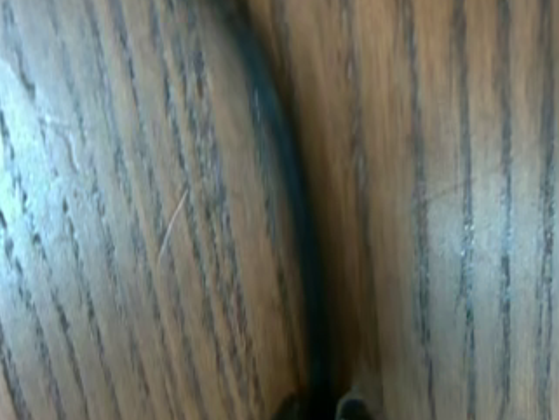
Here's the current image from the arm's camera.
What is the distance between the camera and the spot at (535, 248) (cm)? A rough figure will do. Say it as you would aloud.
Answer: Nine centimetres.
Is the spot at (490, 307) at less than 5 centimetres from the camera?
Answer: No.
Give the depth of the spot at (448, 345) relative to the camera. [cm] A rough figure will do. Say it as you would aloud.
Answer: Nine centimetres.
Using depth, how far is the spot at (108, 260) from the spot at (93, 126) (cm)? A rough figure will do. Say it as you would aloud.
Answer: Two centimetres.
How far is the spot at (535, 248) from the spot at (403, 417) (cm)? A rough figure will do. Say it as you would aloud.
Answer: Four centimetres.
What's the spatial distance between the spot at (448, 345) and the spot at (310, 356) (cm)? A rough figure will do. Say it as you would aloud.
Answer: Two centimetres.
